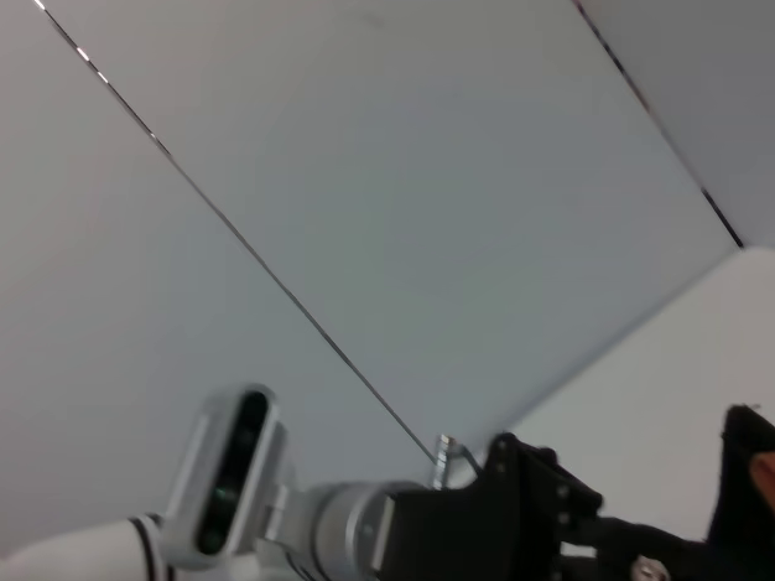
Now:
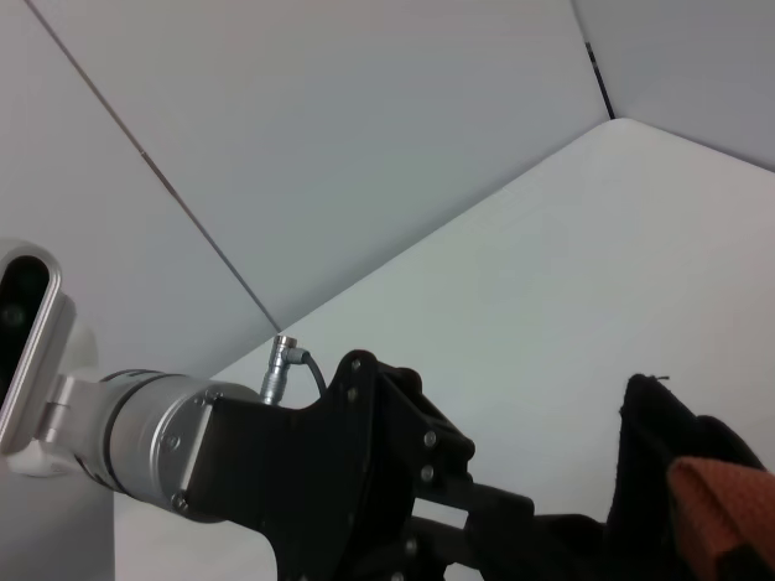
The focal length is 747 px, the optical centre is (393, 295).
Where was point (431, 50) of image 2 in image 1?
[555, 220]
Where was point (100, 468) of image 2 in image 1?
[310, 563]
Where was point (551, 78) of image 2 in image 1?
[674, 225]
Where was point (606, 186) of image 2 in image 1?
[748, 311]
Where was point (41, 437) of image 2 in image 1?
[263, 536]
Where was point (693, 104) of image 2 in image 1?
out of view
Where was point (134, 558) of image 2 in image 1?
out of view
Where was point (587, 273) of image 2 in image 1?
[742, 393]
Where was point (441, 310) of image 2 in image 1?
[605, 450]
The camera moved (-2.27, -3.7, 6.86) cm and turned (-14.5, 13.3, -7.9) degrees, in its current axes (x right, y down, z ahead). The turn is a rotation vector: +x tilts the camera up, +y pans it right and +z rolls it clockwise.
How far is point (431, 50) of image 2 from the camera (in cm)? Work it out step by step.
In image 1: (555, 220)
Lens distortion: small
With the camera's turn undone = (555, 220) rotated by (14.5, -13.3, 7.9) degrees = (405, 36)
Disparity in x = 405 - 431 = -26 px
Pixels from centre = 405 - 393 = 12 px
Depth = (focal length * move right - pixels from centre * move ahead) / disparity = (747 * (-2.27) - 12 * 6.86) / (-26) = (-1695.69 - 82.32) / (-26) = -1778.01 / (-26) = 68.4 cm
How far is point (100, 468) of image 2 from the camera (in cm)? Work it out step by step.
In image 1: (310, 563)
Lens distortion: small
With the camera's turn undone = (310, 563) rotated by (14.5, -13.3, 7.9) degrees = (112, 347)
Disparity in y = 347 - 468 = -121 px
Pixels from centre = 347 - 295 = 52 px
Depth = (focal length * move down - pixels from centre * move ahead) / disparity = (747 * (-3.7) - 52 * 6.86) / (-121) = (-2763.9 - 356.72) / (-121) = -3120.62 / (-121) = 25.8 cm
